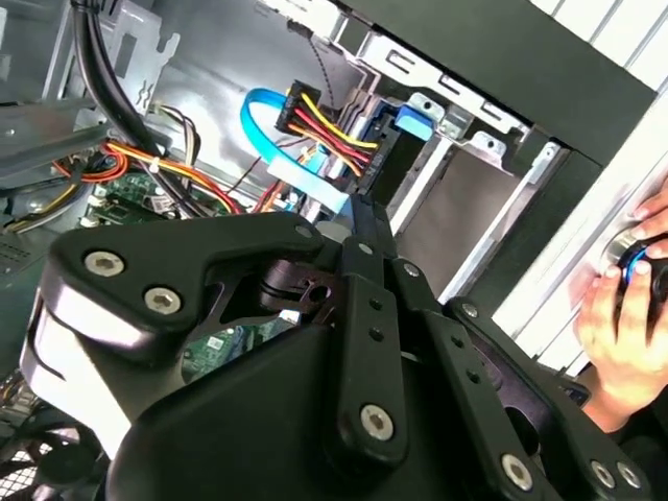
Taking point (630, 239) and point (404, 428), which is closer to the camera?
point (404, 428)

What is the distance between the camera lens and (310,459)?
0.062 m

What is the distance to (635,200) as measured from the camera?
1.234 feet

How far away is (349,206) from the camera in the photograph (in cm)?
15.5

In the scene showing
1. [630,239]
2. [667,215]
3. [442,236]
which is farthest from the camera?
[630,239]

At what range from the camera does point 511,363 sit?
0.344ft

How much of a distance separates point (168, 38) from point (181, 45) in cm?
5.8

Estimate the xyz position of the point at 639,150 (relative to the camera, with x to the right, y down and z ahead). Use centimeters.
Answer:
(26.8, -8.5, 35.8)

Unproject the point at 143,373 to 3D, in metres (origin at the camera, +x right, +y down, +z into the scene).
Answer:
(-0.032, 0.021, 0.070)

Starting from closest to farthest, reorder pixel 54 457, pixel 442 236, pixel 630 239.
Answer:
1. pixel 442 236
2. pixel 54 457
3. pixel 630 239

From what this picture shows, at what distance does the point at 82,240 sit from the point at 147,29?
0.232 m

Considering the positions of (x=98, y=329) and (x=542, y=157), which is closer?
(x=98, y=329)

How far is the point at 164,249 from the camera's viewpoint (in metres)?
0.082

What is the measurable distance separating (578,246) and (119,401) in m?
0.427

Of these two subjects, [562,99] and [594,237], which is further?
[594,237]

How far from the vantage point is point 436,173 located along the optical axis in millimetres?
350

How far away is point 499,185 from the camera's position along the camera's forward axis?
9.35 inches

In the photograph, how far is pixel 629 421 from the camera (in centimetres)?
51.8

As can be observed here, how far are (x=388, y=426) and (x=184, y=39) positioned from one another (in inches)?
12.86

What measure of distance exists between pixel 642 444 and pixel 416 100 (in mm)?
579

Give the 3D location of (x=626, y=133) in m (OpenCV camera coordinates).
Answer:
(0.126, -0.049, 0.175)

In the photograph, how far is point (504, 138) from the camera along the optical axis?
0.617 feet

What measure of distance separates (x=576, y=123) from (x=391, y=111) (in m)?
0.079
